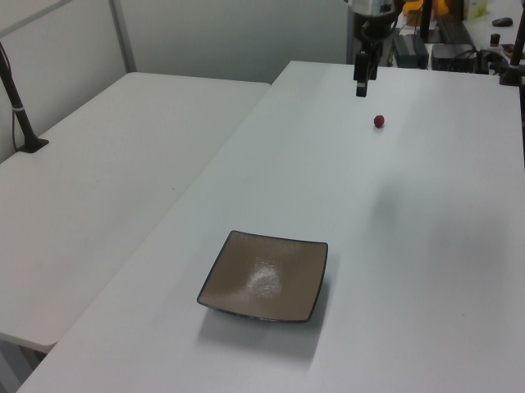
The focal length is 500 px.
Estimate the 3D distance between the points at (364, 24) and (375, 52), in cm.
6.8
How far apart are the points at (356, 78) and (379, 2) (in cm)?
15.1
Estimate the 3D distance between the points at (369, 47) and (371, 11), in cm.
7.3
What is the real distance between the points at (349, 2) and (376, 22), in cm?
7.6
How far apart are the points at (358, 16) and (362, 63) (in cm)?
9.4
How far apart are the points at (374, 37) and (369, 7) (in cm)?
6.3
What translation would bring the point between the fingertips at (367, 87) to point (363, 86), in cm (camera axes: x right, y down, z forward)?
-1.9, 1.1, -5.8
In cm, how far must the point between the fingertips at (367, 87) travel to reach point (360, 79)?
8.8
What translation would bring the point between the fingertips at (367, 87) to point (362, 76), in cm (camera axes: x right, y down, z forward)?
-2.8, -0.4, -8.4
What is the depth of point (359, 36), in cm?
102.9
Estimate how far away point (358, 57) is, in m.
1.02
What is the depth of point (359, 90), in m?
1.07
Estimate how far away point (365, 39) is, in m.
1.02
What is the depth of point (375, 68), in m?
1.14
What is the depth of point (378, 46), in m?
1.07
